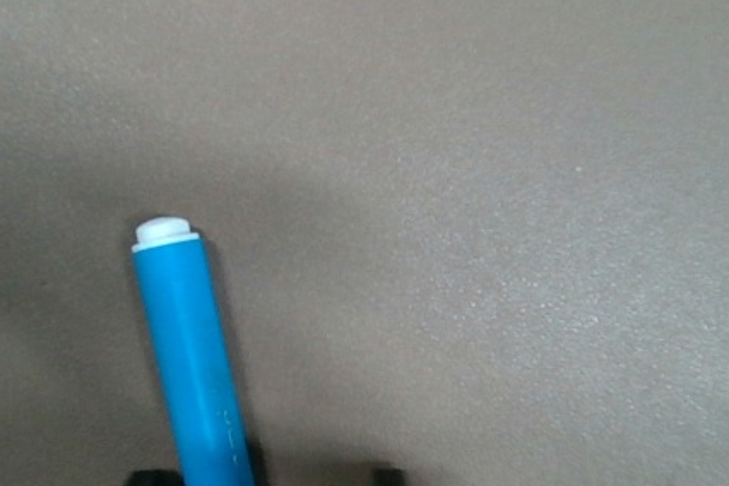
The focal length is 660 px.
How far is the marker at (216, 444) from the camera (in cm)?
14.1
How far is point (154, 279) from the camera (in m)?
0.138
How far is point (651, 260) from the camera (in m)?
0.151
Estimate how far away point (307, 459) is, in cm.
15.2
